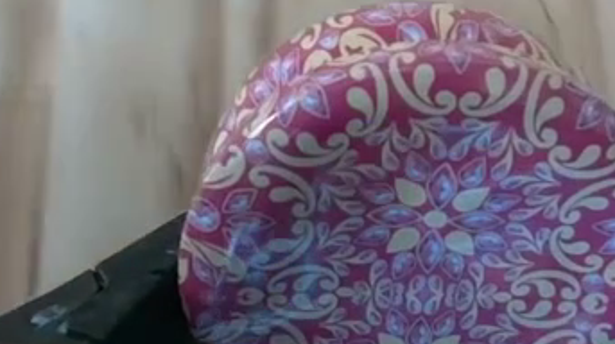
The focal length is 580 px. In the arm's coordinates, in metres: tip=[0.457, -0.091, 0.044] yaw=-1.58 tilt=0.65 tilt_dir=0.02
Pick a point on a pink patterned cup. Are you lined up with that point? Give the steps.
Pink patterned cup: at (427, 230)
Going straight down, the gripper lands at: (403, 239)
Error right in the picture ≈ 0.000 m
Error up in the picture ≈ -0.004 m
Picture right, in the arm's axes = (cos(yaw), sin(yaw)) = (cos(-1.58), sin(-1.58)) = (-0.009, -1.000)
Picture up, in the arm's axes = (-sin(yaw), cos(yaw)) = (1.000, -0.009)
Move = error right × picture right + error up × picture up = 0.000 × (-0.009, -1.000) + (-0.004) × (1.000, -0.009) = (-0.004, 0.000) m
Target = tip + move = (0.457, -0.091) + (-0.004, 0.000) = (0.453, -0.091) m
Distance to move = √((-0.004)² + 0.000²) = 0.004 m
Lined up (within 0.02 m)? 0.004 < 0.02, so yes
